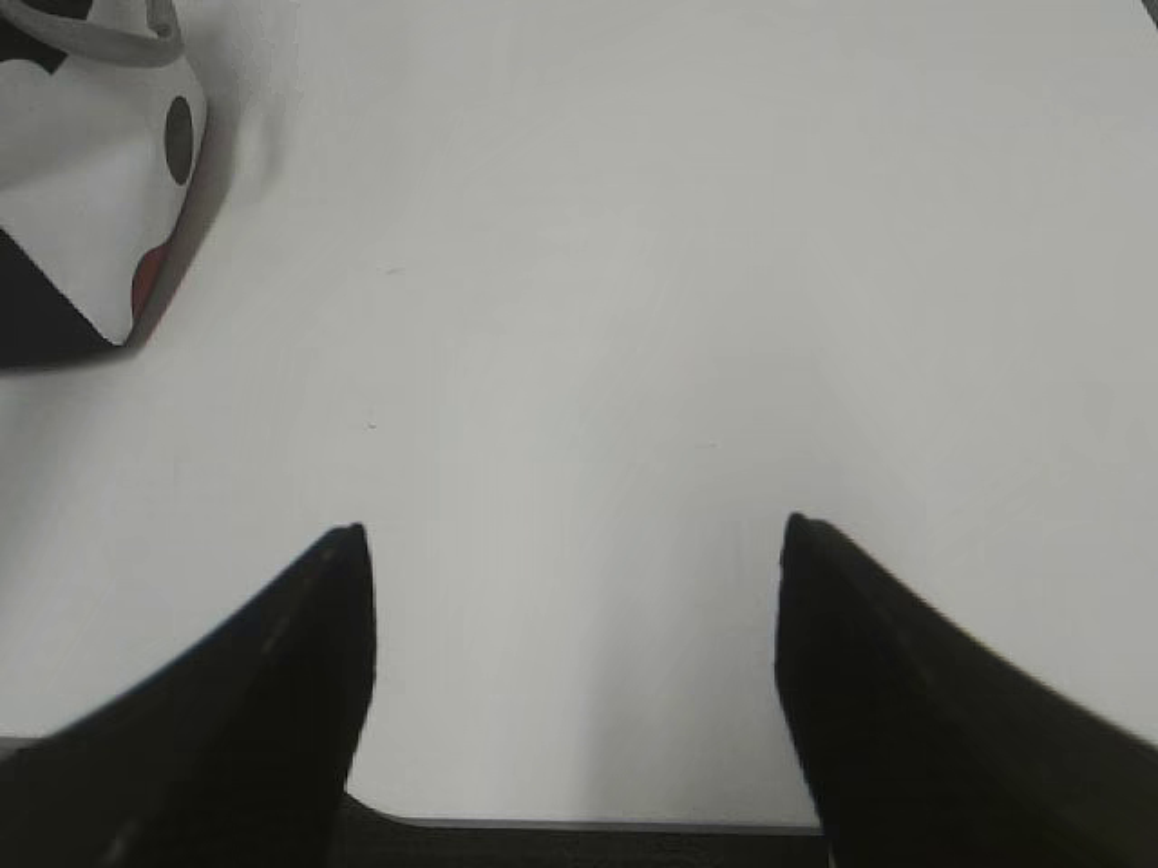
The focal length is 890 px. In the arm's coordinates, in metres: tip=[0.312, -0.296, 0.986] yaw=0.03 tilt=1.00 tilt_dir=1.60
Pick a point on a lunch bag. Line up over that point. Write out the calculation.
Lunch bag: at (91, 181)
Where the gripper would land: (571, 825)
Gap right in the image ≈ -0.225 m
Gap up in the image ≈ 0.281 m
Image right, in the arm's axes = (cos(yaw), sin(yaw)) = (cos(0.03), sin(0.03)) = (1.000, 0.030)
Image up, in the arm's axes = (-sin(yaw), cos(yaw)) = (-0.030, 1.000)
Move = gap right * image right + gap up * image up = -0.225 * (1.000, 0.030) + 0.281 * (-0.030, 1.000) = (-0.233, 0.274) m
New position = tip + move = (0.312, -0.296) + (-0.233, 0.274) = (0.079, -0.022) m
Distance to move = sqrt((-0.233)^2 + 0.274^2) = 0.360 m
Lined up before moving (within 0.02 m)? 0.360 >= 0.02, so no
